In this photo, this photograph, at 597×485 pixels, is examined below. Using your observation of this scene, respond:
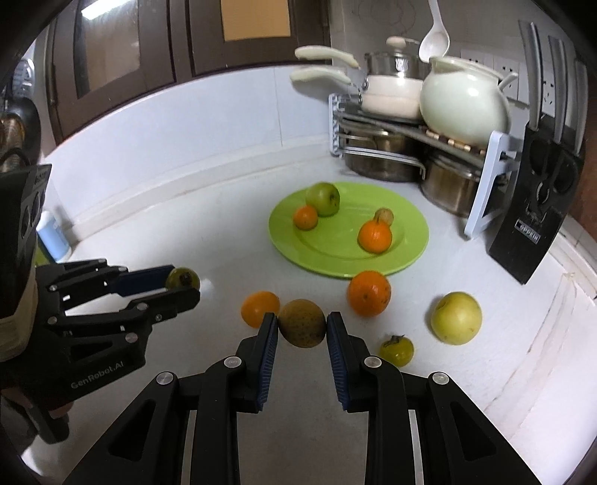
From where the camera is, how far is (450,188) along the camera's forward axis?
318 mm

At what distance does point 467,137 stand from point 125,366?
406 mm

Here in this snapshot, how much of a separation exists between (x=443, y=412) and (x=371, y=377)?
0.096ft

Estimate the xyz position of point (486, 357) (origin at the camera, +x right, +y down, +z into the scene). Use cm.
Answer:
(18.4, 10.1, 15.7)

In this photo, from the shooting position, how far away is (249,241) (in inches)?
12.48

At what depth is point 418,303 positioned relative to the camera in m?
0.219

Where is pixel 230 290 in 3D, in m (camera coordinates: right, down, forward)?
(-0.081, 0.039, 0.251)

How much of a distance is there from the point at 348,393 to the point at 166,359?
20.1 cm

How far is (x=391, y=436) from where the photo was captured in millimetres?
42

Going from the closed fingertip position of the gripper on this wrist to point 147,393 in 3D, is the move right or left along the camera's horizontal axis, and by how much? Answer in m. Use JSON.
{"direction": "left", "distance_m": 0.052}

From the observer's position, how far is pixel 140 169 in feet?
1.298

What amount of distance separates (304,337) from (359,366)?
44mm

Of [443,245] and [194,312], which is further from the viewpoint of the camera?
[443,245]

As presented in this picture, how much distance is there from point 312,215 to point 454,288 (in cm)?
20.4

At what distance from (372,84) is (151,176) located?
510 millimetres

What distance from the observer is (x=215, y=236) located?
0.331 meters

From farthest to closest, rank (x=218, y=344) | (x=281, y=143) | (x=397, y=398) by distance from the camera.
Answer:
(x=281, y=143) > (x=218, y=344) > (x=397, y=398)

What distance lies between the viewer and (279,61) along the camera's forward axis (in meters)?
0.415

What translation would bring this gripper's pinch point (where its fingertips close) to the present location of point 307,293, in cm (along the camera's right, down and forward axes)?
(0.4, 0.3, 11.3)

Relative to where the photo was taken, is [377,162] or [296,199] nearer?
[296,199]

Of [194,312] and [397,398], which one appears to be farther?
[194,312]

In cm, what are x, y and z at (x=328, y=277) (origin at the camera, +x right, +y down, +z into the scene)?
(3.0, 2.3, 25.8)

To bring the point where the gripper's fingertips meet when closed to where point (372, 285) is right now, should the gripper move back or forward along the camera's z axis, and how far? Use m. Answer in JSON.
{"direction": "forward", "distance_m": 0.068}

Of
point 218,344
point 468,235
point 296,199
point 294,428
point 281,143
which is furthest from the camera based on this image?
point 281,143

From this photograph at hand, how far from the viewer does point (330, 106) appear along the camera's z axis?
0.451m

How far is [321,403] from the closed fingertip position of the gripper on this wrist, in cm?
8.6

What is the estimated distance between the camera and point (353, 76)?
38.2 cm
